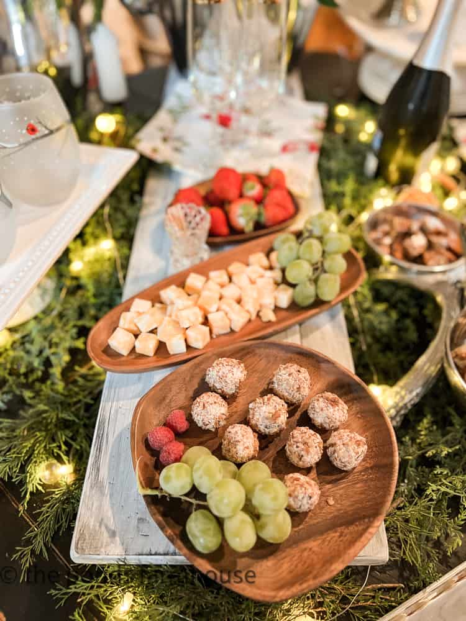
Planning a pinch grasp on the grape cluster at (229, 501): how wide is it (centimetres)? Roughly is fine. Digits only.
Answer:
7
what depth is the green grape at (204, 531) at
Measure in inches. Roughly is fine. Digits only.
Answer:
17
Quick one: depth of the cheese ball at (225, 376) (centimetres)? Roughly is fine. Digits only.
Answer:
52
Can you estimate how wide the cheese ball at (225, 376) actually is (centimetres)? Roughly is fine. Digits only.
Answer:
3
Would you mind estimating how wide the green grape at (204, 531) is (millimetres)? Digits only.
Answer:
21
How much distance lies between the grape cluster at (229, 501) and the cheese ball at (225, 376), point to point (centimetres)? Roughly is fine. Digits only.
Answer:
11
